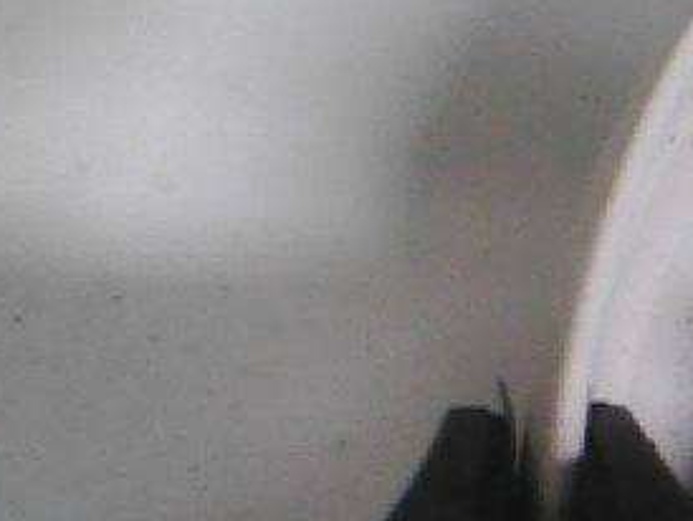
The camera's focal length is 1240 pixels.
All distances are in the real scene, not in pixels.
distance from pixel (446, 150) to pixel (322, 312) is roughly 3.7 centimetres
The distance between the lens and pixel (446, 150) is 20.3 centimetres.
The image puts pixel (352, 173) at a depth of 19.2 centimetres.
Looking through the camera, pixel (464, 72) is about 20.8 centimetres away.
In camera coordinates, pixel (61, 274) has a depth of 16.4 centimetres.
From the lens, pixel (279, 496) is about 17.7 centimetres away.
